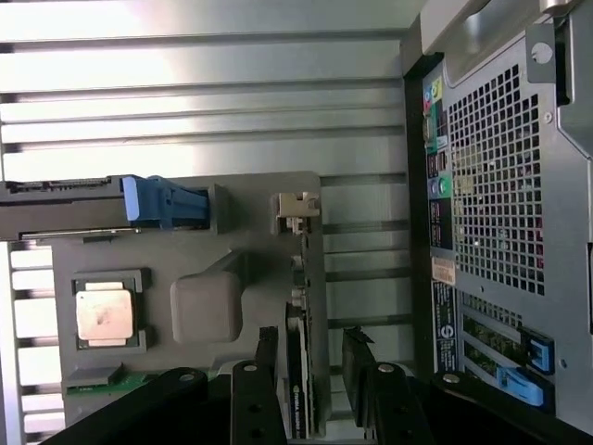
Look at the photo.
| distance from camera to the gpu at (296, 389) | 225 millimeters. |
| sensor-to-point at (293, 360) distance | 225 millimeters. |
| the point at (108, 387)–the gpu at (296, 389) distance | 148 millimeters. |
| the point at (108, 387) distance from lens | 269 millimeters. |
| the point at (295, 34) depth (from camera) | 301 millimeters. |
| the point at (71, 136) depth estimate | 297 millimeters. |
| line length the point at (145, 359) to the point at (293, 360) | 139 millimeters. |
